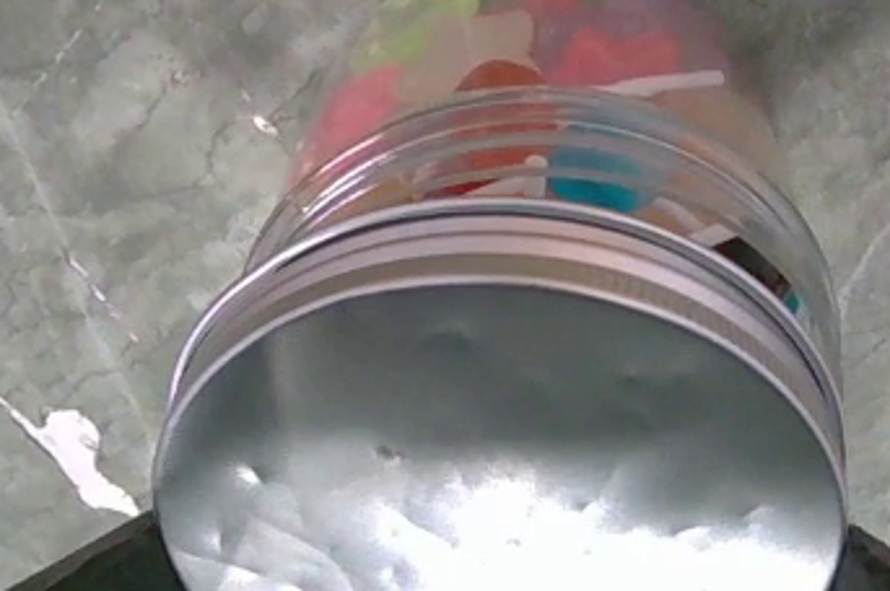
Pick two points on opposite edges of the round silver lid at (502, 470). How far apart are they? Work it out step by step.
Actual size ≈ 7.8 cm
Edge pixels: (156, 470), (841, 470)
Size in pixels = 841 - 156 = 685 px
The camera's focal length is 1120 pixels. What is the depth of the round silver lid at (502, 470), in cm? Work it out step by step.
Depth = focal length * actual size / size in pixels = 1120 * 7.8 / 685 = 12.8 cm
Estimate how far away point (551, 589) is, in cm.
13.6
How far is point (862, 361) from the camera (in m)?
0.225
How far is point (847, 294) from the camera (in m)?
0.214
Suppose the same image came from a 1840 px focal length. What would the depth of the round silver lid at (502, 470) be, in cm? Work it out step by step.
Depth = focal length * actual size / size in pixels = 1840 * 7.8 / 685 = 21.0 cm
